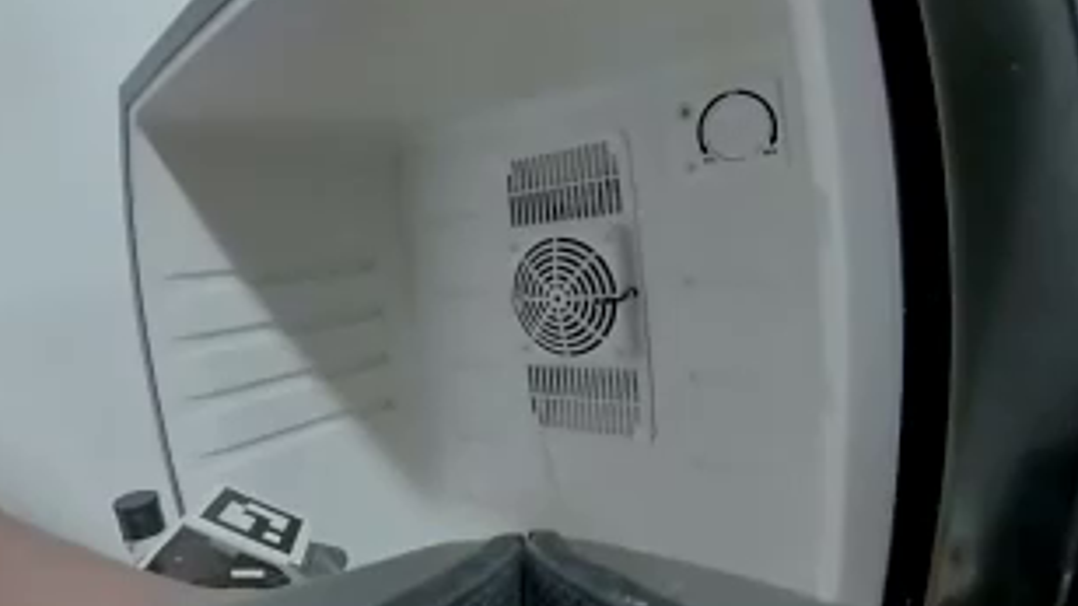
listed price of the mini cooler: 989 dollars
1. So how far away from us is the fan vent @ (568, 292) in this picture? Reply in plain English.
In camera coordinates, the fan vent @ (568, 292) has a depth of 341 mm.
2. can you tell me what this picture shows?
it shows the inside of an empty white box-like compartment, like a mini fridge, with a round fan grille, slotted vents and a dial marking on the back wall, and a gripper at the bottom edge.
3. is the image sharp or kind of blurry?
kind of blurry
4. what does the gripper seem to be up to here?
it seems to be reaching into or facing an empty fridge-like compartment, though the exact task isn't clear.
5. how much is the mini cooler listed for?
it's listed for 989 dollars.
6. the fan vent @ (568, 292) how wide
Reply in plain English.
The span of the fan vent @ (568, 292) from edge to edge is 75 mm.
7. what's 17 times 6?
102
